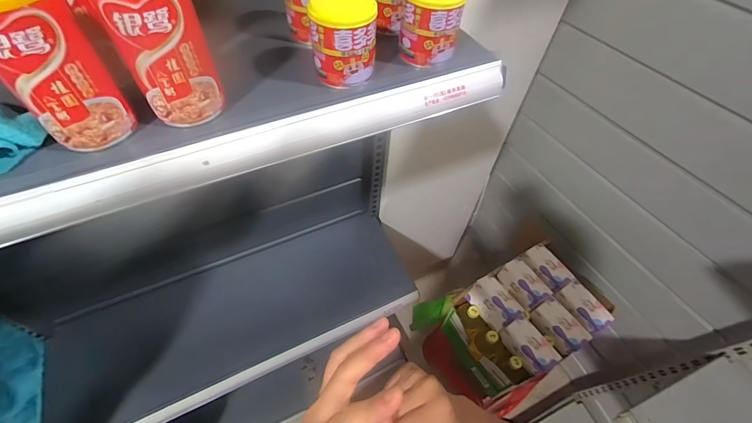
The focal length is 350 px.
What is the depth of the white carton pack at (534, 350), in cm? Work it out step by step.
Opposite edges: (509, 324), (550, 370)
Physical size ≈ 15.5 cm
Apparent size = √((550 − 509)² + (370 − 324)²) = 62 px
Depth = focal length × physical size / apparent size = 350 × 15.5 / 62 = 87.5 cm
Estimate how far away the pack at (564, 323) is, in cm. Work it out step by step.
Opposite edges: (540, 304), (579, 348)
Physical size ≈ 15.2 cm
Apparent size = √((579 − 540)² + (348 − 304)²) = 59 px
Depth = focal length × physical size / apparent size = 350 × 15.2 / 59 = 90.2 cm
